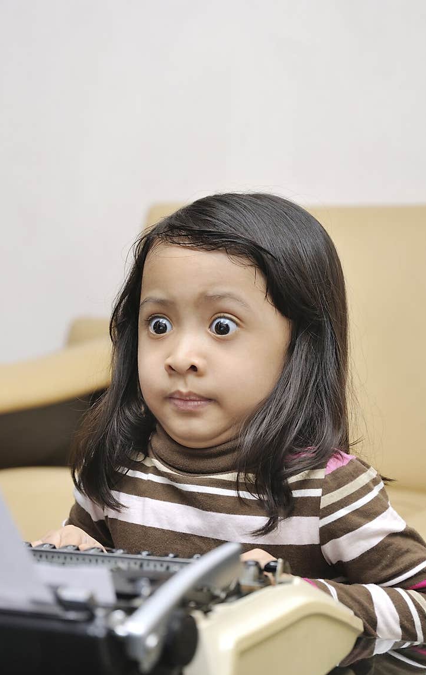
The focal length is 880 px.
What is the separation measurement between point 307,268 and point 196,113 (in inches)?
59.4

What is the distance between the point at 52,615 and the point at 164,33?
2148 millimetres

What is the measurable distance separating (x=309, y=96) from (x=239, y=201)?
1338 millimetres

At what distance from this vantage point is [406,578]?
0.81 metres

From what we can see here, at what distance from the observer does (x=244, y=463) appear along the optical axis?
2.81 ft

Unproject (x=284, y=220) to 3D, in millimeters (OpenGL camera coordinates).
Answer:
(74, 122, -918)

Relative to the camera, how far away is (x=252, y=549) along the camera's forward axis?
2.60 ft

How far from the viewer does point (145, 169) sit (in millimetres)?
2398

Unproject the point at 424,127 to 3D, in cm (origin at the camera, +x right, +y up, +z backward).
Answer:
(49, 48, -203)

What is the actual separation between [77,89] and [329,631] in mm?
2156

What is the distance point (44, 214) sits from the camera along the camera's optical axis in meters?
2.56

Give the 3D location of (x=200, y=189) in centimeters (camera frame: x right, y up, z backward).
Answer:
(-3, 39, -232)

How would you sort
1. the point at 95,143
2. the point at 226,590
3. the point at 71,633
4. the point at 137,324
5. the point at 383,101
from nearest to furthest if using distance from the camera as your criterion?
the point at 71,633 → the point at 226,590 → the point at 137,324 → the point at 383,101 → the point at 95,143

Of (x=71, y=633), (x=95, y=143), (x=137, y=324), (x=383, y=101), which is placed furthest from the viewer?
(x=95, y=143)

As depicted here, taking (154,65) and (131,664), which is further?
(154,65)

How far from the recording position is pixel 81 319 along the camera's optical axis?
241 cm

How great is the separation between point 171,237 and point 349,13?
4.67 feet

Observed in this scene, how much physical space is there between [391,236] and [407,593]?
1035mm

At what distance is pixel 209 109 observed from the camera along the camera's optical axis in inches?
90.5

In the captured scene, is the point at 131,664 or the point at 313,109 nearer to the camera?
the point at 131,664

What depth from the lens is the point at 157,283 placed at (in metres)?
0.87

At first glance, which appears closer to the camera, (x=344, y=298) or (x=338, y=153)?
(x=344, y=298)

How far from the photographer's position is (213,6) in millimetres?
2278
